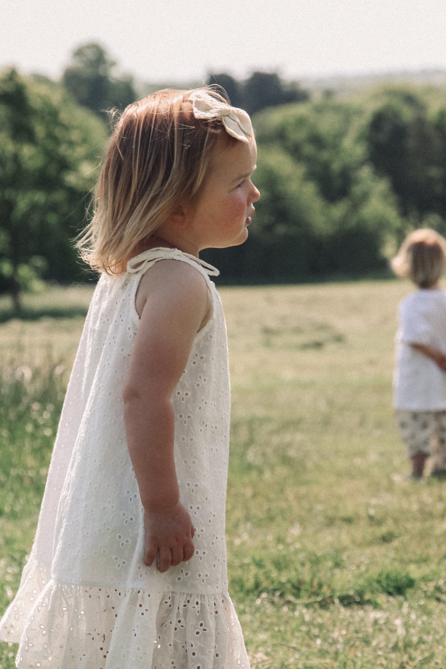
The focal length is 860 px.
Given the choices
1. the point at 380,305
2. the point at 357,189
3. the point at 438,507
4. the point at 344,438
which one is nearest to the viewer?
the point at 438,507

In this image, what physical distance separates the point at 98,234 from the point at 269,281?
42.2m

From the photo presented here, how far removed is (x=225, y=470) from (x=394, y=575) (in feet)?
6.89

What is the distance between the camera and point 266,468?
6.41 m

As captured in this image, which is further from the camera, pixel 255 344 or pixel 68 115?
pixel 68 115

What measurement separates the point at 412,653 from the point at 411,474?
130 inches

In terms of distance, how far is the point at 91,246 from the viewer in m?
2.48

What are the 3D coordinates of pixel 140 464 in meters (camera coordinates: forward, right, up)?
(1.95, -0.19, -0.30)

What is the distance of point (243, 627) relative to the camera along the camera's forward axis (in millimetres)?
3467

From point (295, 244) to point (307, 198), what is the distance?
4.36 meters

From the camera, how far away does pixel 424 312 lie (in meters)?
6.56

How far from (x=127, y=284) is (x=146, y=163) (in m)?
0.30

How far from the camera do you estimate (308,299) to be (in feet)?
103

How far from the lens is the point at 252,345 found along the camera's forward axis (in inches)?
796

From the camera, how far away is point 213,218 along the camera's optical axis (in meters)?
2.15

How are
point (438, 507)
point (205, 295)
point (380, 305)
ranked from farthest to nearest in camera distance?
point (380, 305) → point (438, 507) → point (205, 295)

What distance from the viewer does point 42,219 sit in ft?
98.8

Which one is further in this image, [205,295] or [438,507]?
[438,507]

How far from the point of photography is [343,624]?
140 inches

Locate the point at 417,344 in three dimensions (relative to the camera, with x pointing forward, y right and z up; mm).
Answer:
(6503, 1457, -78)

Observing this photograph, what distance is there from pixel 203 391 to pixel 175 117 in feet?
2.20

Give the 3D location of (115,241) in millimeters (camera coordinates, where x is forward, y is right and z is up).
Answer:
(2156, -269, 231)

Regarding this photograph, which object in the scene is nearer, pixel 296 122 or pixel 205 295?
pixel 205 295
